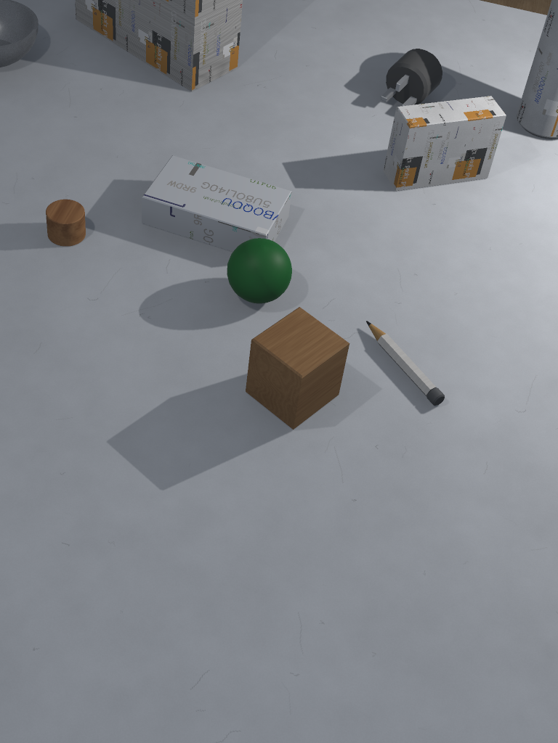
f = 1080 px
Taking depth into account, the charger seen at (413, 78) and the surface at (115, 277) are 0.36m apart.
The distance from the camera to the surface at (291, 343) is 0.72m.
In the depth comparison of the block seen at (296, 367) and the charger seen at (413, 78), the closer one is the block.
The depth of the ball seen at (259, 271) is 0.78m.
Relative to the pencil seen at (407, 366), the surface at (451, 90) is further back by 0.26m.
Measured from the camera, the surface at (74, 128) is 0.94m away.
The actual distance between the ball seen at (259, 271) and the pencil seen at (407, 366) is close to 0.13m.
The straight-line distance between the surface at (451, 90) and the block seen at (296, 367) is 0.46m.
